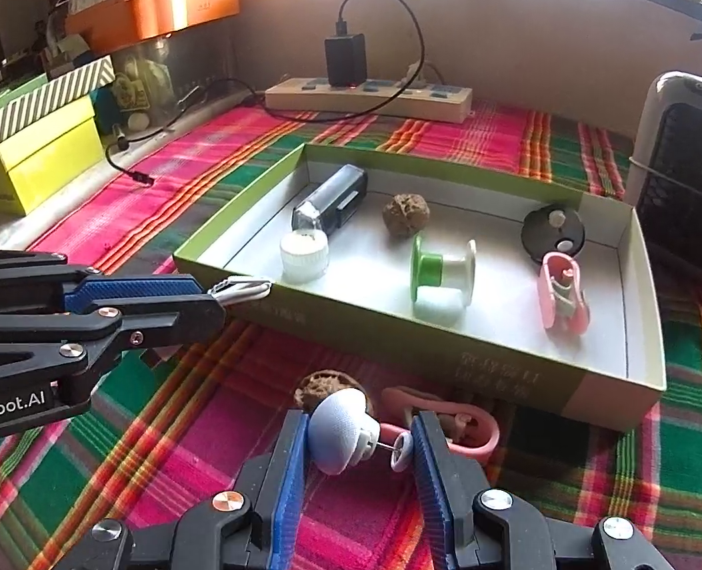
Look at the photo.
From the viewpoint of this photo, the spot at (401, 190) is 29 cm away.
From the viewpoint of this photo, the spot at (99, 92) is 50 cm away.
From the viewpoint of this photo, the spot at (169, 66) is 48 cm away.
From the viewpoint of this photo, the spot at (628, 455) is 14 cm away.
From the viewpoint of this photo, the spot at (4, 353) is 8 cm away.
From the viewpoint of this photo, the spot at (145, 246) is 28 cm away.
